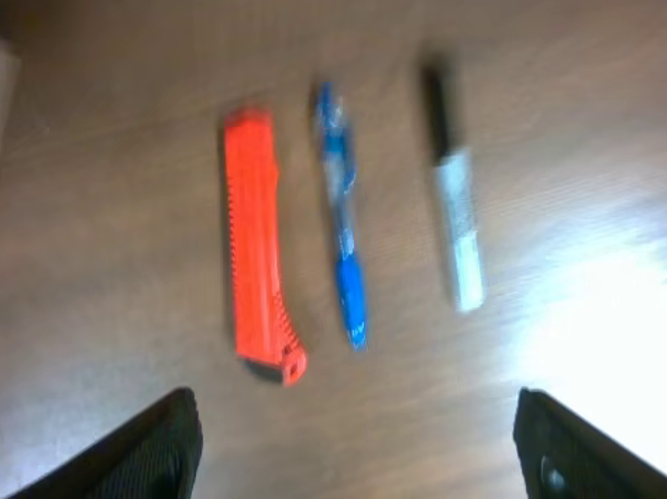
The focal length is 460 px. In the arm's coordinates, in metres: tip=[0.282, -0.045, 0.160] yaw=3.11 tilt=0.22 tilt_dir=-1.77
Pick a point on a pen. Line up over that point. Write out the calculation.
Pen: at (339, 159)
Where the gripper would land: (352, 247)
Gap right in the picture ≈ -0.006 m
Gap up in the picture ≈ 0.047 m
Picture right, in the arm's axes = (cos(yaw), sin(yaw)) = (cos(3.11), sin(3.11)) = (-1.000, 0.032)
Picture up, in the arm's axes = (-sin(yaw), cos(yaw)) = (-0.032, -1.000)
Move = gap right × picture right + gap up × picture up = -0.006 × (-1.000, 0.032) + 0.047 × (-0.032, -1.000) = (0.004, -0.047) m
Target = tip + move = (0.282, -0.045) + (0.004, -0.047) = (0.286, -0.092) m
Distance to move = √(0.004² + (-0.047)²) = 0.047 m
Lined up already (within 0.02 m)? 0.047 ≥ 0.02, so no
